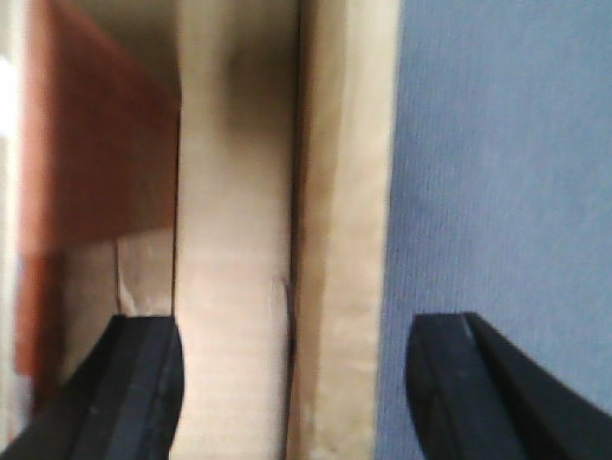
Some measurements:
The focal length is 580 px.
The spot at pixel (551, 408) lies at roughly 0.08 metres from the camera.
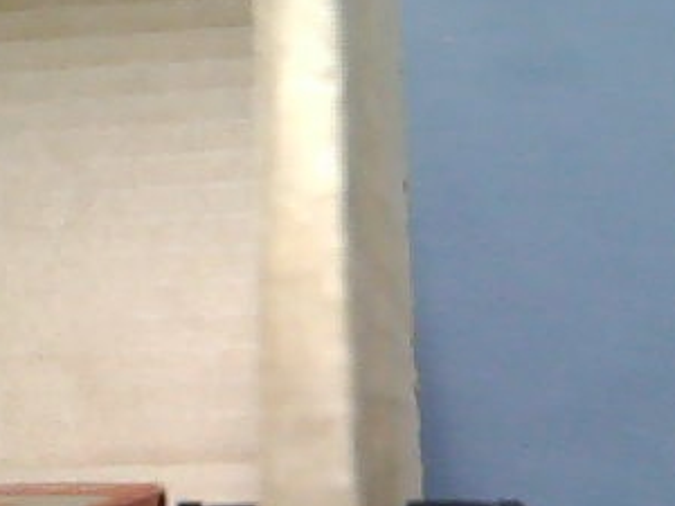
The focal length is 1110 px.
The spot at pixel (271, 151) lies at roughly 0.08 metres from the camera.
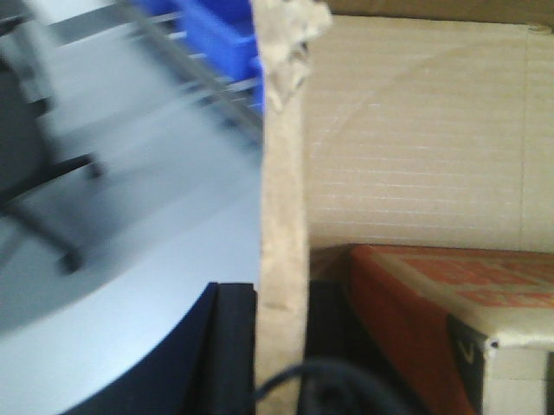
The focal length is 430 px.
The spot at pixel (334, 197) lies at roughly 0.27 metres from the camera.
